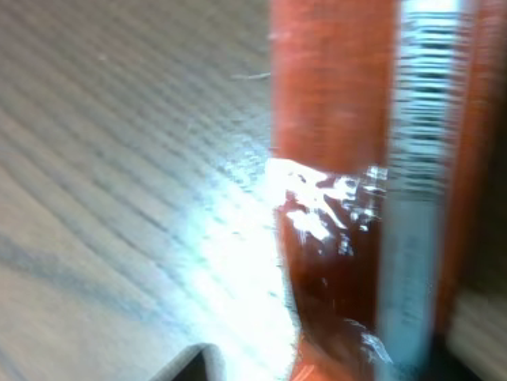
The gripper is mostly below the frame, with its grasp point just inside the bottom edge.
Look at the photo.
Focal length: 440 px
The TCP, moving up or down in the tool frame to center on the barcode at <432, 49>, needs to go 6.6 centimeters up.
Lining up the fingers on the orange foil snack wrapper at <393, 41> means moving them 1.5 centimeters to the right and 6.7 centimeters up.
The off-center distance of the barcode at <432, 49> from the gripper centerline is 2.1 centimeters to the right.
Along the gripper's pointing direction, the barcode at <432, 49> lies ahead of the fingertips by 0.9 centimeters.
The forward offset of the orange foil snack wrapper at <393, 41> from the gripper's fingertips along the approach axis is 1.0 centimeters.
